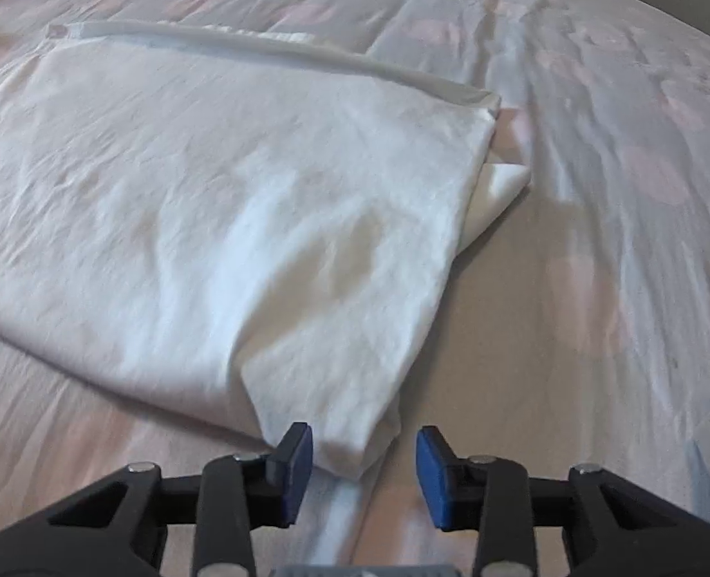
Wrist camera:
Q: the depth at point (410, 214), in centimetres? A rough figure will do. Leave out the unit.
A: 27
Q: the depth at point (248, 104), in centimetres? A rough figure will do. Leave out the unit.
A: 34
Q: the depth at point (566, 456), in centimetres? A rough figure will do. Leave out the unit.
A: 20
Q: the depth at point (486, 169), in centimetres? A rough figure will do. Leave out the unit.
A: 30
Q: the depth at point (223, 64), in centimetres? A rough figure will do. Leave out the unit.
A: 37
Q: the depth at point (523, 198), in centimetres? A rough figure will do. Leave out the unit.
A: 30
